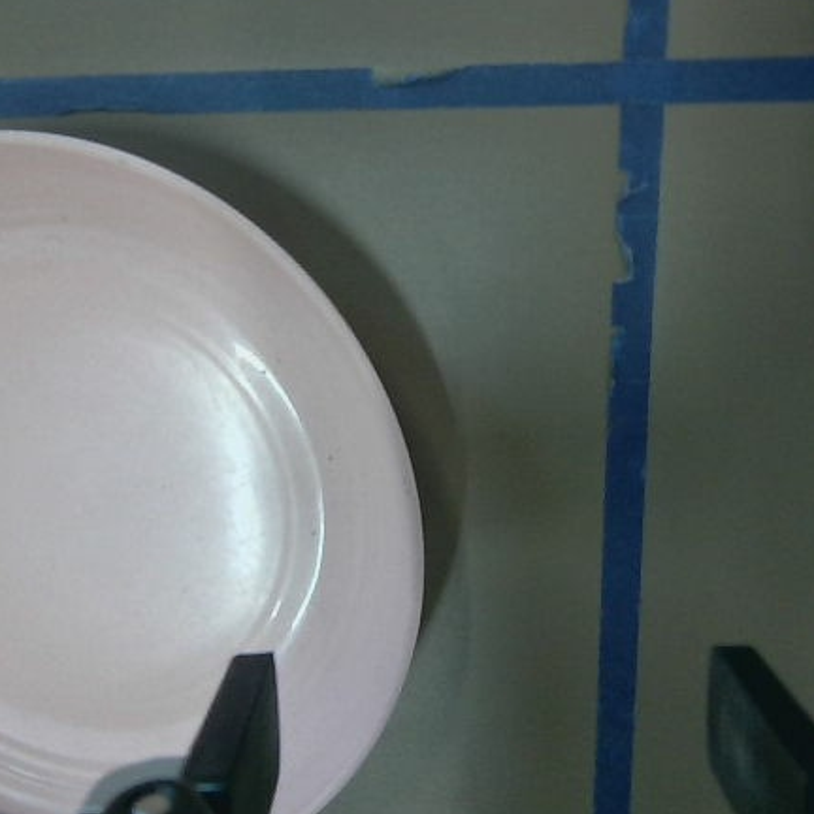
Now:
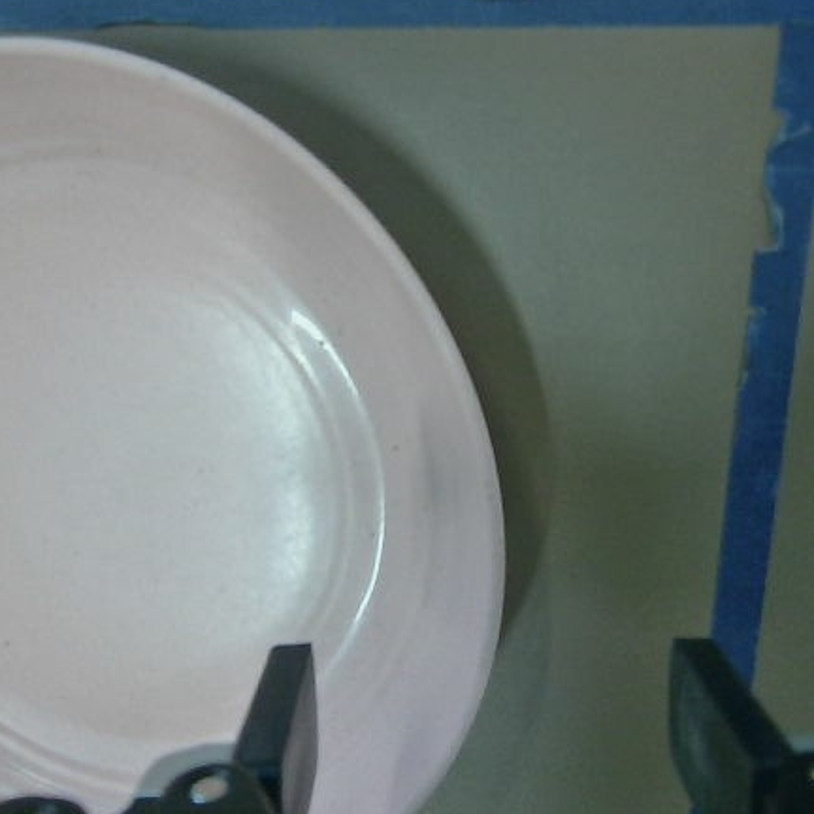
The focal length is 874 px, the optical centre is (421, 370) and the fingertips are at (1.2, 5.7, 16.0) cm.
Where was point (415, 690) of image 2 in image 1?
[355, 662]
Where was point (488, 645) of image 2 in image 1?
[413, 621]
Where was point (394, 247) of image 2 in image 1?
[320, 293]
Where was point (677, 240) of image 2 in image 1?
[551, 275]
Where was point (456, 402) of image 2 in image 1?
[378, 418]
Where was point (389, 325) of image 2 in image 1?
[319, 354]
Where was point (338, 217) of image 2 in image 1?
[272, 268]
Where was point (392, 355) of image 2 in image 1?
[323, 379]
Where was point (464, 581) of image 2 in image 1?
[392, 564]
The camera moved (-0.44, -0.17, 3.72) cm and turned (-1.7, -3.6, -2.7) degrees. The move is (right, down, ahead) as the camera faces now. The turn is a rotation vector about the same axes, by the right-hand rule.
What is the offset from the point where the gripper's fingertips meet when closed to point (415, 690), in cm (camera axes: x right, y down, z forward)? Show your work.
Same point in image 1: (355, 662)
Lens distortion: small
Corrected for the turn = (355, 662) rotated by (1.7, 3.6, 2.7) degrees = (397, 630)
Shift in y = 630 − 690 = -60 px
Pixels from centre = 630 − 370 = 260 px
Depth = (focal length × move down − pixels from centre × move ahead) ÷ shift = (874 × (-0.17) − 260 × 3.72) ÷ (-60) = (-148.58 − 967.2) ÷ (-60) = -1115.78 ÷ (-60) = 18.6 cm
Right of the camera = (x − centre x) × depth ÷ focal length = (415 − 421) × 18.6 ÷ 874 = -0.1 cm
Down from the camera = (y − centre y) × depth ÷ focal length = (690 − 370) × 18.6 ÷ 874 = 6.8 cm
From the fingertips = (right, down, depth) − fingertips = (-0.1, 6.8, 18.6) − (1.2, 5.7, 16.0) = (-1.3, 1.1, 2.6) cm
Between the fingers? no
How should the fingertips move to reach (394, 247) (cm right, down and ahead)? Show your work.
Same point in image 1: (320, 293)
Lens distortion: small, but the parallax is too slight for a reliable depth
Depth by eye ≈ 17.1 cm
Right of the camera = (x − centre x) × depth ÷ focal length = (394 − 421) × 17.1 ÷ 874 = -0.5 cm
Down from the camera = (y − centre y) × depth ÷ focal length = (247 − 370) × 17.1 ÷ 874 = -2.4 cm
From the fingertips = (right, down, depth) − fingertips = (-0.5, -2.4, 17.1) − (1.2, 5.7, 16.0) = (-1.7, -8.1, 1.1) cm
Between the fingers? no
